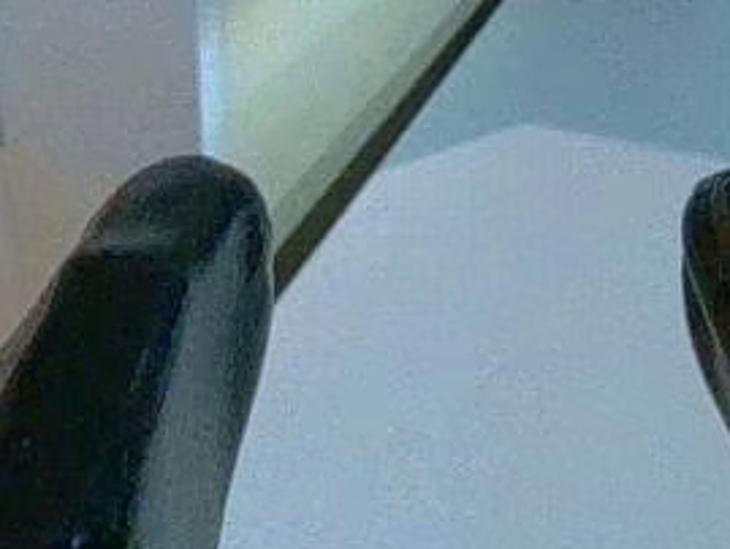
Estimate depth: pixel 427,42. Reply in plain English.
The camera is 65.7 cm from pixel 427,42.
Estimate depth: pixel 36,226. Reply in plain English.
The camera is 44.6 cm from pixel 36,226.
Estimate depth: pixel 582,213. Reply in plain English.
The camera is 43.4 cm from pixel 582,213.
